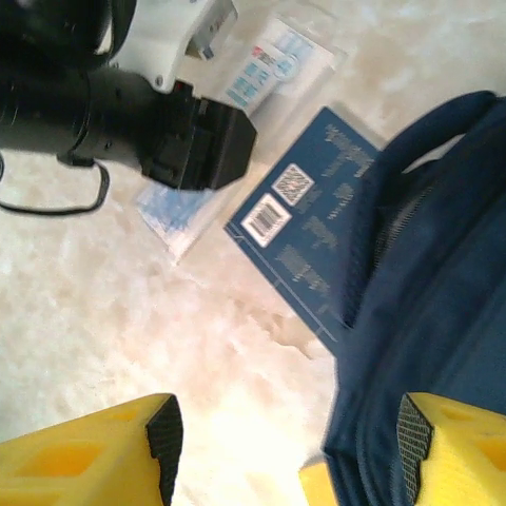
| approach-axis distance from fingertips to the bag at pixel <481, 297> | 9.6 cm |
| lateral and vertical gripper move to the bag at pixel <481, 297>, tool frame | right 9.0 cm / down 2.8 cm |
